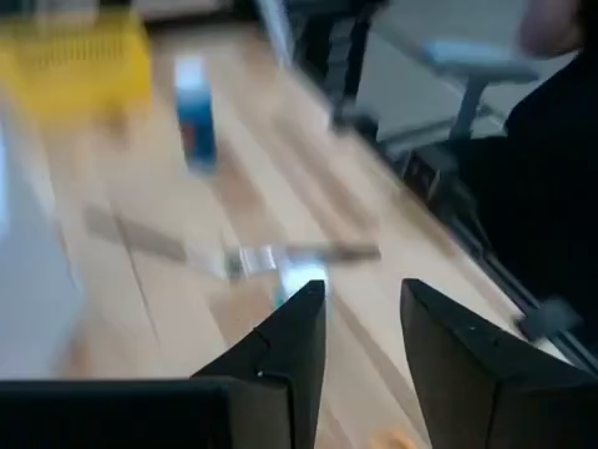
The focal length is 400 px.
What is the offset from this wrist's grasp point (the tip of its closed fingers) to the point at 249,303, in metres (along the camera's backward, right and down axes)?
(-0.220, -0.058, 0.044)

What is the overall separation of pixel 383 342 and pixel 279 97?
34.7 cm

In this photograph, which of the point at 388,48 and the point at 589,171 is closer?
the point at 589,171

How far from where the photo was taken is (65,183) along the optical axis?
1.330 feet

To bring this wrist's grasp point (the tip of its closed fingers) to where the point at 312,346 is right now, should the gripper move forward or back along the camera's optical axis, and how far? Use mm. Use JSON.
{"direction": "back", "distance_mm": 36}

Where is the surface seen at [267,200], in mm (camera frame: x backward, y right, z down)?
(-405, -30, -24)

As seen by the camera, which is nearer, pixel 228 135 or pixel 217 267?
pixel 217 267

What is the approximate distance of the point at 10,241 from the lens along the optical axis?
0.21 m

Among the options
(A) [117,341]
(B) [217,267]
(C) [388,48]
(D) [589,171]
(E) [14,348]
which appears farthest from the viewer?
(C) [388,48]

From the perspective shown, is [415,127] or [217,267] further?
[415,127]

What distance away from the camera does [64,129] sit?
46.2cm

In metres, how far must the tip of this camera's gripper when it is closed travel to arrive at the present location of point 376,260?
0.26

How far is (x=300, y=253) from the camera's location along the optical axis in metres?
0.36

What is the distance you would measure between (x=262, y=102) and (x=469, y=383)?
49.2cm

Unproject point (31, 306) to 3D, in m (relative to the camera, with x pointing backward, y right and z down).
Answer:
(-0.247, -0.156, 0.048)

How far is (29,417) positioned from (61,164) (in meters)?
0.45

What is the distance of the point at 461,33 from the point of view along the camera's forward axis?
270.8 cm

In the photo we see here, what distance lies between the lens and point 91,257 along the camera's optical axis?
1.150 ft

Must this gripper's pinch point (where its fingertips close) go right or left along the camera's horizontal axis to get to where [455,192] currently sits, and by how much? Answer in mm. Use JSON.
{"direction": "right", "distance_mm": 131}

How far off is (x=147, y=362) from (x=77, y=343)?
5.3cm

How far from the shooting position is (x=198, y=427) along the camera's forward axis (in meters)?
0.04

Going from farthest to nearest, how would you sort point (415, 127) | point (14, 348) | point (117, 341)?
1. point (415, 127)
2. point (117, 341)
3. point (14, 348)

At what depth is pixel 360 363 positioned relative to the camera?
298 mm

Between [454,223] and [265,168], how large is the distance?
0.20 metres

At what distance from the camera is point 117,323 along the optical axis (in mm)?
312

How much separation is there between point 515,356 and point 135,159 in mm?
435

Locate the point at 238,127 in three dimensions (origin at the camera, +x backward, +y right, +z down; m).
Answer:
(-0.479, -0.069, -0.113)
